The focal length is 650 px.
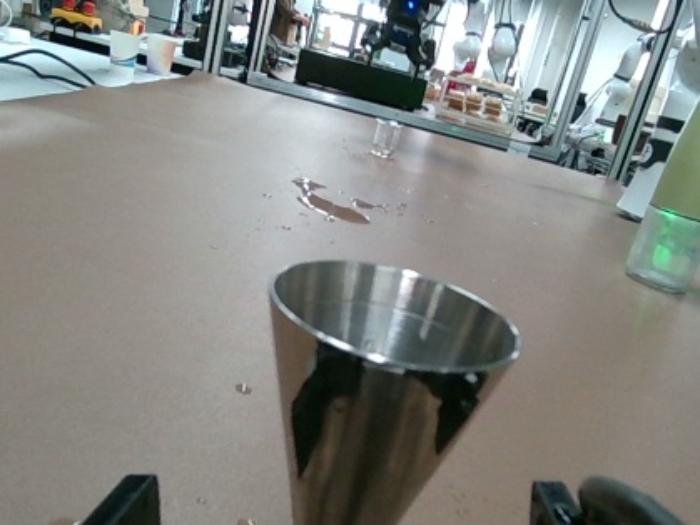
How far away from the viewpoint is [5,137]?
0.644 m

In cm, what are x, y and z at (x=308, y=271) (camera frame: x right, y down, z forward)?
(-0.8, 0.2, 13.3)

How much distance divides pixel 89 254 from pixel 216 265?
82 mm

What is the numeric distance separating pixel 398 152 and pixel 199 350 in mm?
961

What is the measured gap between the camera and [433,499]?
262 millimetres

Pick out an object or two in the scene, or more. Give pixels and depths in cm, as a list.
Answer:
- upright steel jigger (376, 428): 10.6 cm

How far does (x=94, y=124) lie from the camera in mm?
814

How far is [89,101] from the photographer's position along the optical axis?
0.960 meters

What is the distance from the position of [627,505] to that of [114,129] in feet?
2.639

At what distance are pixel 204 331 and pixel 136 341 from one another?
0.040 metres

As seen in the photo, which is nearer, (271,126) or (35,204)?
(35,204)

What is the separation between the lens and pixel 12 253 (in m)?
0.397

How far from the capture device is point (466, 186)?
3.441 feet

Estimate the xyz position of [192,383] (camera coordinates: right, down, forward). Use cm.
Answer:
(-7.3, 5.6, 30.5)

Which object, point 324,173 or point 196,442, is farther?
point 324,173

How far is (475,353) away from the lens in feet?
0.415

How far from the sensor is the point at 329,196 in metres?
0.743
